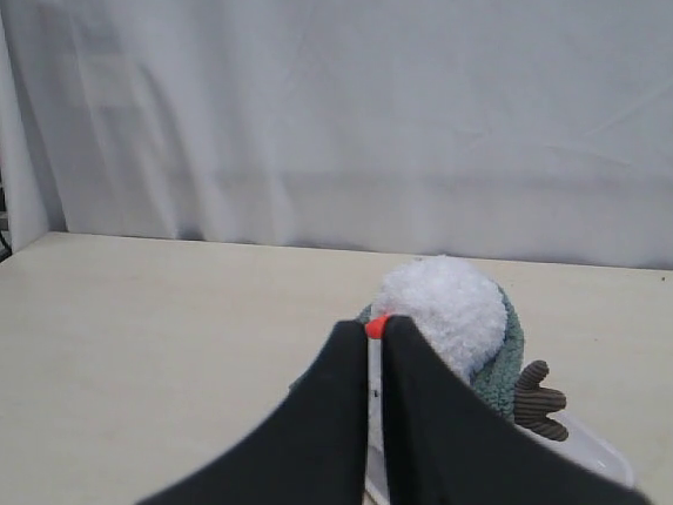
Prompt: Which of the spot at x=248, y=425 and the spot at x=150, y=244 is at the front, depth-wise? Reply in plain English.
Response: The spot at x=248, y=425 is the nearer one.

Prompt: What's the additional depth of the spot at x=542, y=284 compared with the spot at x=654, y=388 (mm)? Roughly is fine. Reply in plain English.
Response: I'd say 177 millimetres.

Prompt: Any idea how far the spot at x=248, y=425 is from the spot at x=654, y=388 (mm)? Roughly is fine. Reply in plain English.
Response: ~399 millimetres

Prompt: Please estimate how far the spot at x=473, y=243 lies from the spot at x=511, y=440. Give it in mm. Roughly is fine. Reply in plain English.
Response: Close to 771 millimetres.

Prompt: Give the 3D distance separating the spot at x=542, y=284 and the spot at x=150, y=244. Give it in mm. Roughly is fine. Reply in plain English.
Response: Close to 596 millimetres.

